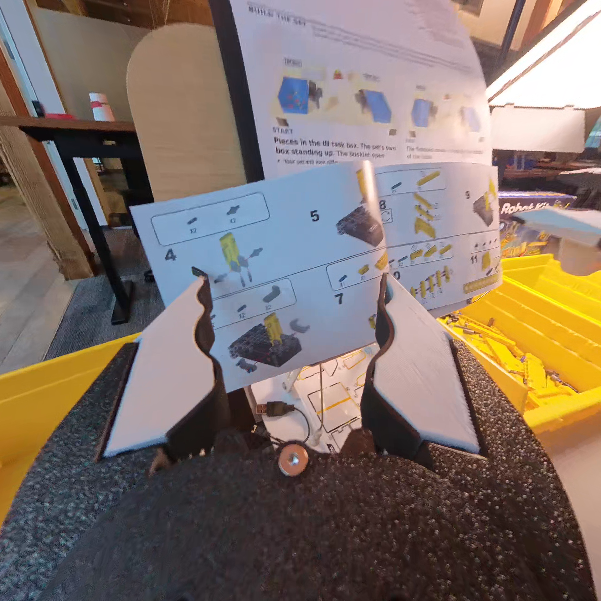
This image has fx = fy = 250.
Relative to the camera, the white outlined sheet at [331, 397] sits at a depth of 33.2 centimetres.
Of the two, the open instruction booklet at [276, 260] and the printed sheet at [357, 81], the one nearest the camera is the open instruction booklet.
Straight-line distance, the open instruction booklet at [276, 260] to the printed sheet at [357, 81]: 16.9 centimetres.
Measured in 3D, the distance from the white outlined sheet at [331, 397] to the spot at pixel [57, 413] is 31.0 centimetres.
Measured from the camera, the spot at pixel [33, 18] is 213.9 centimetres away.
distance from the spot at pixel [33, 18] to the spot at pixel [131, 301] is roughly 266.7 centimetres
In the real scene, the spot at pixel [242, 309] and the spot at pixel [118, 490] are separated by 11.9 centimetres, point to point.
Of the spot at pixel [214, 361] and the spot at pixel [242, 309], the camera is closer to the spot at pixel [214, 361].
